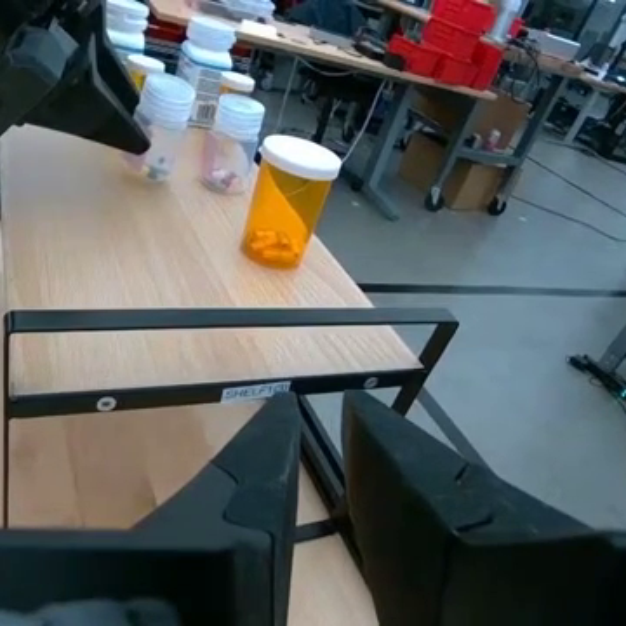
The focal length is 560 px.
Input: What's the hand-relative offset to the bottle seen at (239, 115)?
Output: Left: 2.7 cm, up: 4.9 cm and forward: 29.9 cm
